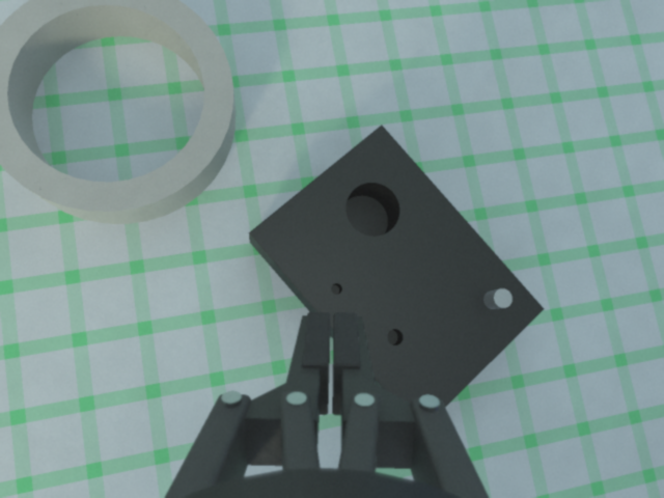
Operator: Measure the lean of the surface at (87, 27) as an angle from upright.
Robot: 0 deg
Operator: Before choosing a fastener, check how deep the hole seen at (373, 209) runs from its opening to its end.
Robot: 22 millimetres
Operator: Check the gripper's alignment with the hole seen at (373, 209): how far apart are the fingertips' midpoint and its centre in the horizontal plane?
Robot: 57 millimetres
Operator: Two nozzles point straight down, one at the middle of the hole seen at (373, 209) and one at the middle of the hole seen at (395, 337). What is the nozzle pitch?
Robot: 54 millimetres
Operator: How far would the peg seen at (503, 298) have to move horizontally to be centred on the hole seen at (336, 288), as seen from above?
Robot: 66 millimetres
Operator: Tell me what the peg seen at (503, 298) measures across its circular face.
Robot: 8 millimetres
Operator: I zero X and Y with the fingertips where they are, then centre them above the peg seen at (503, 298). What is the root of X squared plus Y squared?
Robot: 75 millimetres
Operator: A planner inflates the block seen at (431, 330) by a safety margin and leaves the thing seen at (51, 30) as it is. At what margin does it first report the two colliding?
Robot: 31 millimetres
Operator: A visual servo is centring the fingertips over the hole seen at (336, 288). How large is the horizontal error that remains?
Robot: 20 millimetres
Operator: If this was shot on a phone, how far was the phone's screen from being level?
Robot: 12 deg
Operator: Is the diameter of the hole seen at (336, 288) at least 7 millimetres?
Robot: nope
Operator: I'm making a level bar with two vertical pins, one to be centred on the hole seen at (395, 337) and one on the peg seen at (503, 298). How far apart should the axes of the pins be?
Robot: 45 millimetres
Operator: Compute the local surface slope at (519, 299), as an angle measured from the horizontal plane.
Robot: 0 deg
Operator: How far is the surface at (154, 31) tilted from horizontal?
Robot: 90 deg
